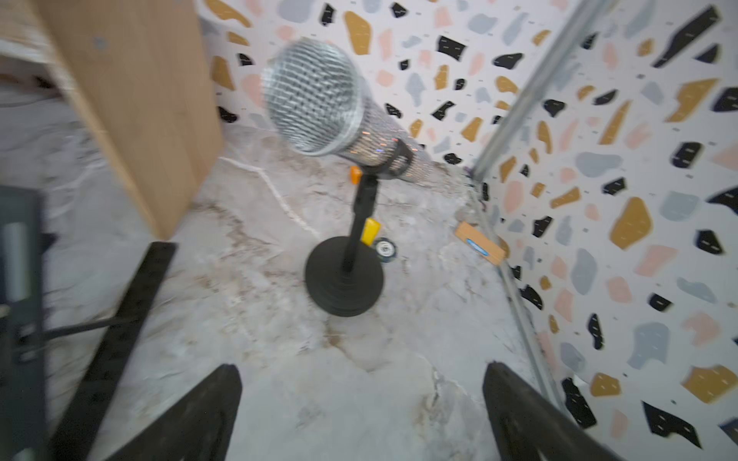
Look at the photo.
Prompt: Tell me how far the end effector's fingertips are from the microphone located at column 315, row 98.
Response: approximately 11.2 cm

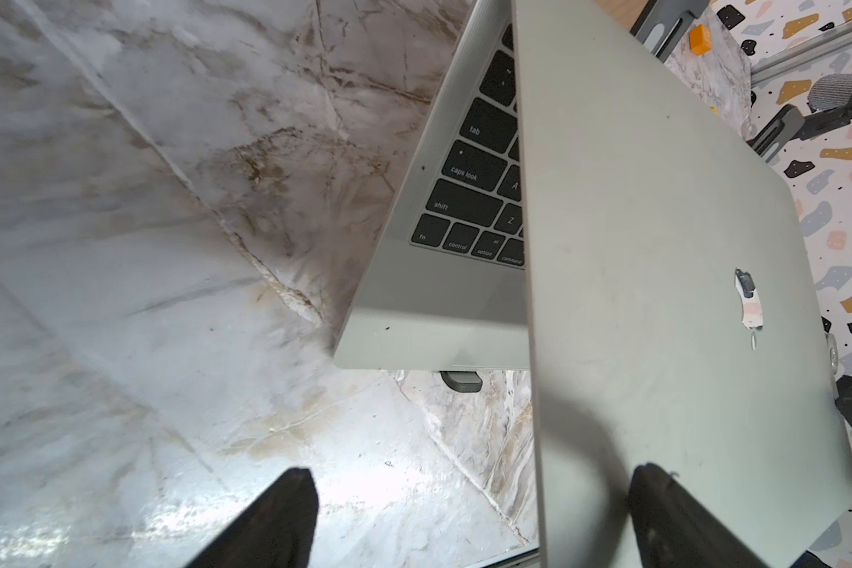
Prompt: Tell me how far the end effector's fingertips are from the laptop lid located at column 668, row 274.
Response: approximately 9.7 cm

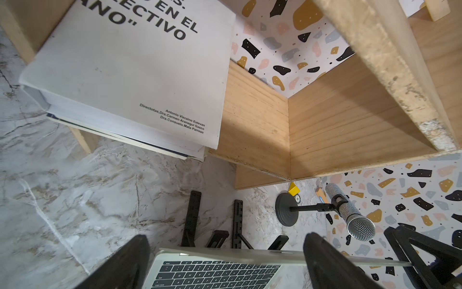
Prompt: Tell me how far the end effector's fingertips are from the black stand located at column 191, row 217.
Response: approximately 35.0 cm

